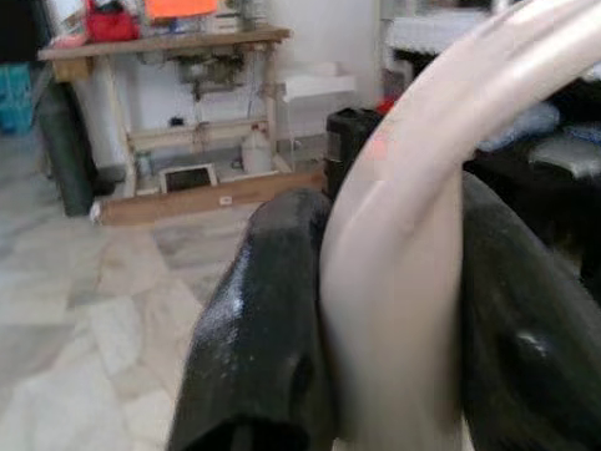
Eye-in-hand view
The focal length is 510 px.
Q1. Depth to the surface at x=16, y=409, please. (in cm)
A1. 114.3 cm, roughly.

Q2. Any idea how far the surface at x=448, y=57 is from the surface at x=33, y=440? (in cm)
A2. Estimated: 122.8 cm.

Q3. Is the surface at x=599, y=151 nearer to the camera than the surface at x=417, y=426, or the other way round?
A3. That's the surface at x=417, y=426.

